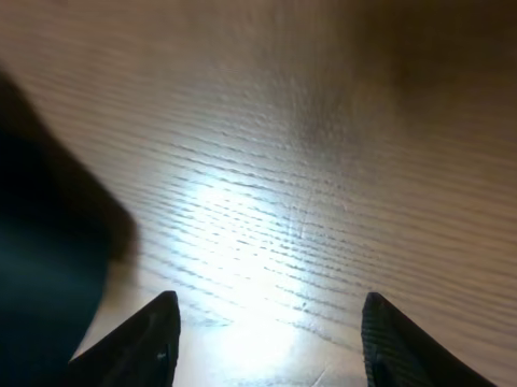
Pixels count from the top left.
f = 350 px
If the gripper moves 160 mm in the direction it points, is it still short of the dark garment seen at (4, 237), or not? Write 1 for yes and 0 for no.
0
is the dark garment seen at (4, 237) left of the jaws
Write 1 for yes and 0 for no.
1
